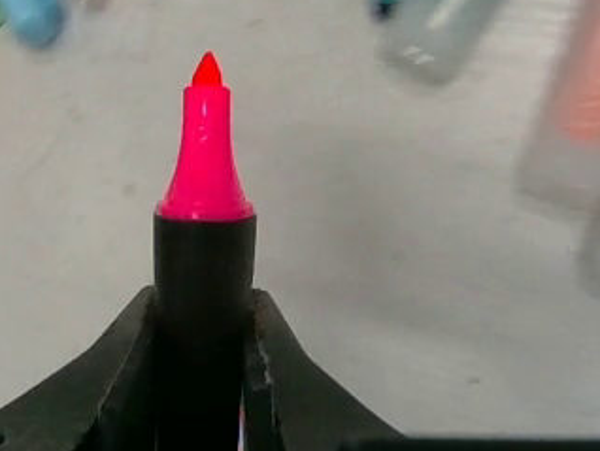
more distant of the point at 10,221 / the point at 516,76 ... the point at 10,221
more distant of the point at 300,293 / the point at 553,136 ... the point at 300,293
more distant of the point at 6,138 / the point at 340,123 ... the point at 6,138
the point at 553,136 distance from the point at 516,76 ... 2 cm
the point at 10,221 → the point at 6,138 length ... 3 cm
